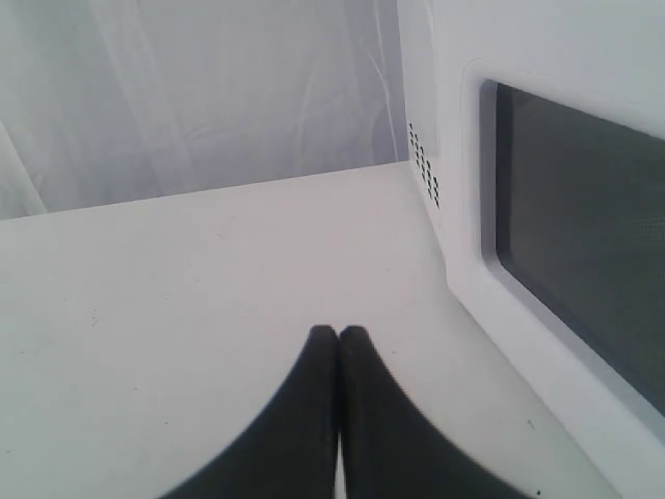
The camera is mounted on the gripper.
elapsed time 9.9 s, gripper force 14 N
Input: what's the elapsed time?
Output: The elapsed time is 9.9 s.
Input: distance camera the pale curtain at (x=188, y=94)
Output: About 60.2 cm from the camera.
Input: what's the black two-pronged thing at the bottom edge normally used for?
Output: gripping and picking up objects
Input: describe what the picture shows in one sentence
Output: A black gripper points out over a bare pale surface, with a white dark-windowed casing on the right and a pale translucent sheet hanging at the back.
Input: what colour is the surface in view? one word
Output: white
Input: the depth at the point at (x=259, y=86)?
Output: 59.3 cm from the camera.
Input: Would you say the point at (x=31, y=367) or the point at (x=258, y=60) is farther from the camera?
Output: The point at (x=258, y=60) is deeper.
